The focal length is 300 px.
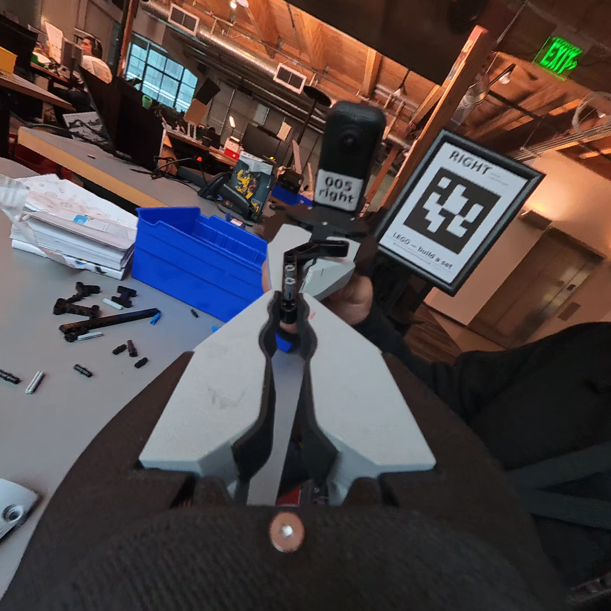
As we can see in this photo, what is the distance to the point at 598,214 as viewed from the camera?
15.265ft

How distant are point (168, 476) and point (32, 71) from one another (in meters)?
5.390

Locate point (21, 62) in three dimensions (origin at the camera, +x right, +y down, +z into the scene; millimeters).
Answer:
(-2955, -2501, 3113)

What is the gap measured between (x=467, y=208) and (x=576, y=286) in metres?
5.802

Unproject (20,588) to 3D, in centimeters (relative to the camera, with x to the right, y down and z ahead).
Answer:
(-4.4, 4.4, 4.2)

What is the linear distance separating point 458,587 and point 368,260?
0.192m

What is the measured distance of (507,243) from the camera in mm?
5082

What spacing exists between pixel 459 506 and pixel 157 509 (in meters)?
0.057

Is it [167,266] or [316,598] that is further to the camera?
[167,266]

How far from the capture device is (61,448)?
19.3 cm

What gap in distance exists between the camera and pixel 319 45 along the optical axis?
518.4 centimetres

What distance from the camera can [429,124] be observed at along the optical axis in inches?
137.92

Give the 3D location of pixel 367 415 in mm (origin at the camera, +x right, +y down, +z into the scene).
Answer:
(15, 28, 74)

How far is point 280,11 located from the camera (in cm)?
488.8

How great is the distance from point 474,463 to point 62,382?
298 millimetres

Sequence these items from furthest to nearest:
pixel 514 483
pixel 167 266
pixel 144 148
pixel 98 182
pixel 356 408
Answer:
pixel 144 148 → pixel 98 182 → pixel 167 266 → pixel 514 483 → pixel 356 408

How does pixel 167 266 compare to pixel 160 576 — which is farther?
pixel 167 266

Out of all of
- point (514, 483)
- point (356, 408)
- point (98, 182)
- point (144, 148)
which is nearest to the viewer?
point (356, 408)

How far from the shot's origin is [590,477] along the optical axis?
0.218m

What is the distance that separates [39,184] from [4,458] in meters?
0.579

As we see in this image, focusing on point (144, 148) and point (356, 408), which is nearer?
point (356, 408)

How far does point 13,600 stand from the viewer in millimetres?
40

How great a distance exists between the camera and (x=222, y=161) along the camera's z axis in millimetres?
4086
